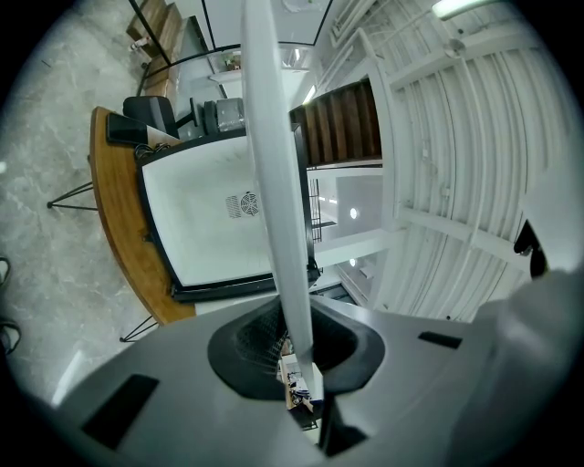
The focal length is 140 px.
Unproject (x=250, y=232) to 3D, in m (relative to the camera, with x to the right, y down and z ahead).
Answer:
(-0.173, 0.005, 0.552)

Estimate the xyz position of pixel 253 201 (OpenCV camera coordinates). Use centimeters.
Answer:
(-15.2, -11.6, 51.4)

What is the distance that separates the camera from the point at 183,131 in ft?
3.723

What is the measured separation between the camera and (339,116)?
5.714ft

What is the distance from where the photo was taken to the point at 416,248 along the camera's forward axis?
1431 mm

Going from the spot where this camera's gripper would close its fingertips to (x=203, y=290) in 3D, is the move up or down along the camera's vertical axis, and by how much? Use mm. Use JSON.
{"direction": "down", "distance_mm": 124}

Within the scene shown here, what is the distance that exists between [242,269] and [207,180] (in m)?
0.357

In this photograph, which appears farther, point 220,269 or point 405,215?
point 405,215

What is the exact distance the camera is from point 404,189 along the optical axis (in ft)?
4.537

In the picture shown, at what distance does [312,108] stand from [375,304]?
12.085 feet

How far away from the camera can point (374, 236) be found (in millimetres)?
1569

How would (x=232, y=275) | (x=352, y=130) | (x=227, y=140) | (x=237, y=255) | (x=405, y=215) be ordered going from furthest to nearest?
(x=352, y=130) → (x=405, y=215) → (x=237, y=255) → (x=232, y=275) → (x=227, y=140)

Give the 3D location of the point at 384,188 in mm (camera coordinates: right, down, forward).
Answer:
(1185, -550, 1542)

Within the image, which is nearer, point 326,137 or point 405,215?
point 405,215

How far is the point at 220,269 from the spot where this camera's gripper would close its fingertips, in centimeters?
39.5

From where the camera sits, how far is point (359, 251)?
1518mm

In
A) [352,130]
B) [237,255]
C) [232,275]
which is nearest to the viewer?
[232,275]

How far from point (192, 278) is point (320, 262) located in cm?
124.6

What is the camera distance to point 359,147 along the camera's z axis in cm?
175.3

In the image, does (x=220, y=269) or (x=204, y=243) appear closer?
(x=220, y=269)

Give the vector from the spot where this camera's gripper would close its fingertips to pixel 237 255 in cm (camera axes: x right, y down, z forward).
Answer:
(-21.3, 4.0, 38.0)

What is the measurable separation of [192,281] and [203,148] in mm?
397

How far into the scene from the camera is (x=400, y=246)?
1667mm

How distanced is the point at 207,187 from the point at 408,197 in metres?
2.068

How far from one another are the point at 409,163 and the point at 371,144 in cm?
57.2

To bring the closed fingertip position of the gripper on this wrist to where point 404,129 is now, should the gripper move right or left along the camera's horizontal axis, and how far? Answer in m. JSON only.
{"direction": "right", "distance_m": 1.309}

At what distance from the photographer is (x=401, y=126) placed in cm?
111.4
